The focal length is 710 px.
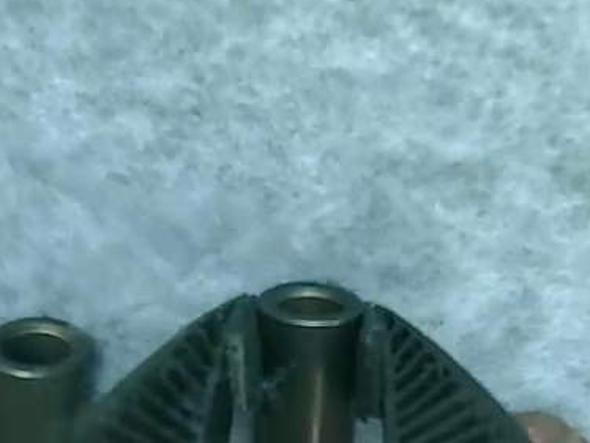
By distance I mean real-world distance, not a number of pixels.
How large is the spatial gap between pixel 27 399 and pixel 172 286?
29mm

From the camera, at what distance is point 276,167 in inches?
4.59

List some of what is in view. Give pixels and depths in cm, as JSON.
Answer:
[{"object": "dark sleeve", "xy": [306, 413], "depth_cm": 11.4}]

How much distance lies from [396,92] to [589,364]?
6.0 centimetres

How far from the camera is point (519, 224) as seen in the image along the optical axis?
0.115 m

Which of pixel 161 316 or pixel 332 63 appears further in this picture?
pixel 161 316

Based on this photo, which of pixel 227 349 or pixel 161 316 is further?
pixel 161 316

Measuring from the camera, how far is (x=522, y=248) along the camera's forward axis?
0.117 meters

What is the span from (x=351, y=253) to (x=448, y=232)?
0.055 ft

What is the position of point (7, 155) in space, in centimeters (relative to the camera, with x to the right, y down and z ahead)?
(-4.7, -1.1, 12.1)

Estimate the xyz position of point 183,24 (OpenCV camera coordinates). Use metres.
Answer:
(-0.017, -0.030, 0.110)

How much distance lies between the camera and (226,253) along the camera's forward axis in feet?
0.405

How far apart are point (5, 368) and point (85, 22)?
0.057m

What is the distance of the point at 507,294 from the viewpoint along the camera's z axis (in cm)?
12.0

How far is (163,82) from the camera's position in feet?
0.372

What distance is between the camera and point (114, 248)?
0.411 feet

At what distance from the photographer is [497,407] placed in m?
0.096
